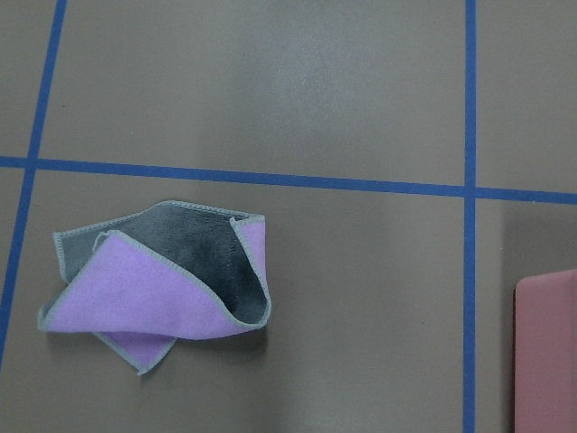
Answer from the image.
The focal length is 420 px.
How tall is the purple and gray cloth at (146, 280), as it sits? 5.4cm
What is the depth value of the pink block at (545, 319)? 30.8cm
